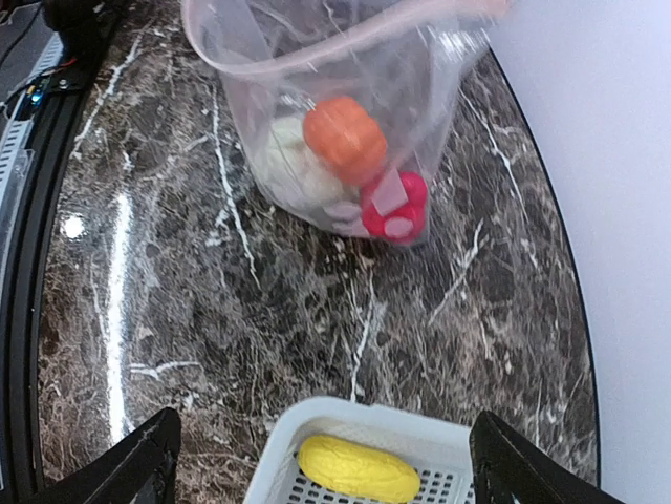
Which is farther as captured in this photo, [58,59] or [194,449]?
[58,59]

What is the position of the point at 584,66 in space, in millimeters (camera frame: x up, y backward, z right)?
(306, -429, 426)

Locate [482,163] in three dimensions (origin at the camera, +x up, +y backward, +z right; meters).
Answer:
(0.132, -0.485, 0.232)

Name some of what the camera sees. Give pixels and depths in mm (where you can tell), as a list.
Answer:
- red pepper [393, 206]: 317 mm
- white-green cabbage [285, 158]

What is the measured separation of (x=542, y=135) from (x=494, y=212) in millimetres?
239

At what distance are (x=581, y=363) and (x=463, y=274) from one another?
0.794ft

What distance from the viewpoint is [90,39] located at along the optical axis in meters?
0.38

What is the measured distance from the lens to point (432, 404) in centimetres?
35.1

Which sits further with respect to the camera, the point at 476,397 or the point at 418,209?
the point at 476,397

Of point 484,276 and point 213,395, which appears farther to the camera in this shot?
point 484,276

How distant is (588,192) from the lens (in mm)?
459

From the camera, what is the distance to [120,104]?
39.3 cm

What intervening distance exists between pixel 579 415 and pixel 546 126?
48.0cm

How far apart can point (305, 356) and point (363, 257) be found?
0.12m

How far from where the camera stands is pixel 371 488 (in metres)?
0.26

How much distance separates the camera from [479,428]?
3.50 inches

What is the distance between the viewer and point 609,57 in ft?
1.23

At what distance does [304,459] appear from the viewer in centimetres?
27.1
